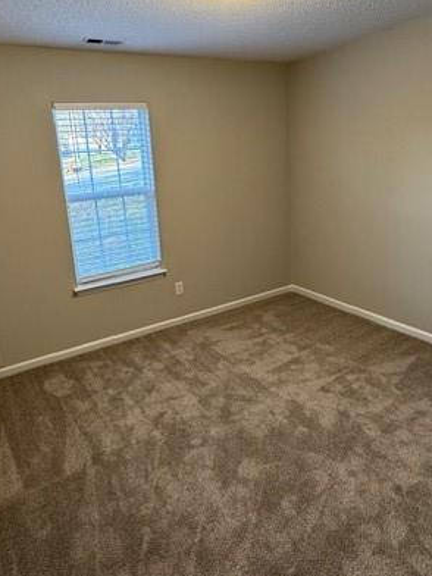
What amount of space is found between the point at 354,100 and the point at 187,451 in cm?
288

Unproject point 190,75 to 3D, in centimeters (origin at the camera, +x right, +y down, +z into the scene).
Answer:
(-22, -180, 307)

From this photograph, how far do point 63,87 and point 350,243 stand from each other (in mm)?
2692

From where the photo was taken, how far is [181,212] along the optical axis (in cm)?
334

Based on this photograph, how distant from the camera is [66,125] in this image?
2611mm

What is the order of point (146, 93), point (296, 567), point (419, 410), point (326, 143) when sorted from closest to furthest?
point (296, 567) → point (419, 410) → point (146, 93) → point (326, 143)

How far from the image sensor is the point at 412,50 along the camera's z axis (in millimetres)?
2672

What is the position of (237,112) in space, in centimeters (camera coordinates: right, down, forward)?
(18, -162, 341)

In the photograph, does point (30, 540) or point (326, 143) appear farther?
point (326, 143)

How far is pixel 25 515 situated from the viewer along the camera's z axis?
1762mm

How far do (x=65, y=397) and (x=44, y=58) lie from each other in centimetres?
234

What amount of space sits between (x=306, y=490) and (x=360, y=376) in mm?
1059

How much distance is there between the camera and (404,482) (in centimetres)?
195

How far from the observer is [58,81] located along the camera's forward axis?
2.50 metres

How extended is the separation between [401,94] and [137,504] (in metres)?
3.08

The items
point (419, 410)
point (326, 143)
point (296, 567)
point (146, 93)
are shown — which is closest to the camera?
point (296, 567)

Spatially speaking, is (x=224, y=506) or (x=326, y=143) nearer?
(x=224, y=506)

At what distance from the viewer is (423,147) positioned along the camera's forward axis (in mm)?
2817

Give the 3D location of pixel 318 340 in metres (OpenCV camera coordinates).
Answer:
(0.79, 0.39, 3.26)

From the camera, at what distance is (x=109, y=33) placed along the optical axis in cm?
226

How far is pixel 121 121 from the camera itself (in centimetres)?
283

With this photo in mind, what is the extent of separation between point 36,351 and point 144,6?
8.11 feet
